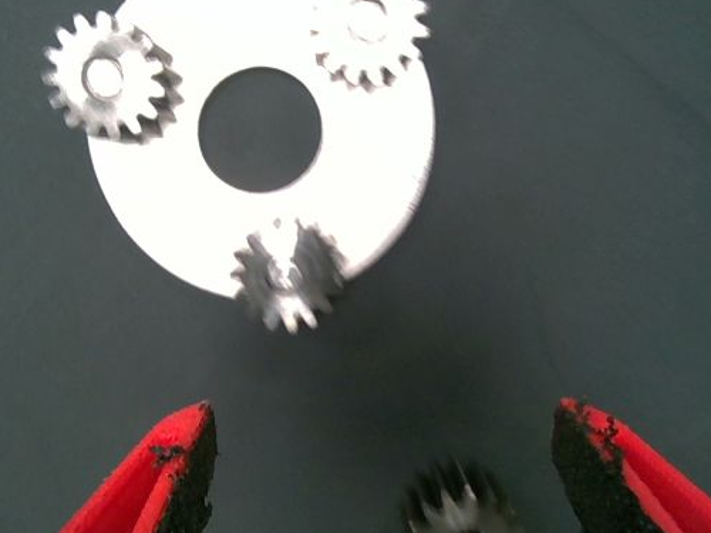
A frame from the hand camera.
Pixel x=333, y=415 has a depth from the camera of 24 cm.
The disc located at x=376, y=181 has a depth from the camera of 22 cm.
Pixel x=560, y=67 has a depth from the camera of 22 cm.
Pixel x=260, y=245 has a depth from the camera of 20 cm.
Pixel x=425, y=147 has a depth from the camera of 21 cm.
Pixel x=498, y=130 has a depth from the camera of 22 cm.
